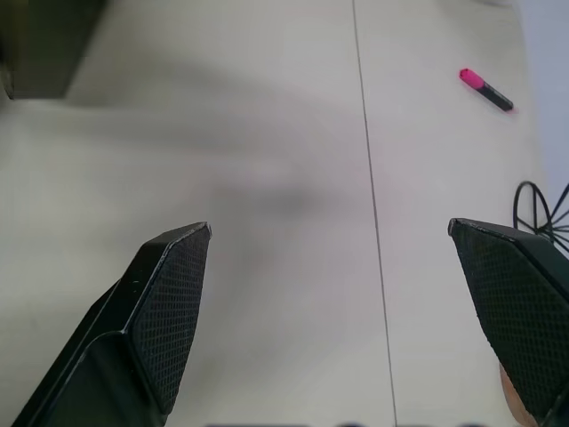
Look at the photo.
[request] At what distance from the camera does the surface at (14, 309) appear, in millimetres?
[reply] roughly 115 millimetres
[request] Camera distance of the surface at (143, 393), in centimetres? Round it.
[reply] roughly 6 centimetres
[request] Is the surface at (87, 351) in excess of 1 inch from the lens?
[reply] yes
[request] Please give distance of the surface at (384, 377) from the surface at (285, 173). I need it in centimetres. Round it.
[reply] roughly 16 centimetres
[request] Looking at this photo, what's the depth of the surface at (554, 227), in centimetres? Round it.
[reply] roughly 50 centimetres
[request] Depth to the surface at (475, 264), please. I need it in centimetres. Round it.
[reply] roughly 9 centimetres
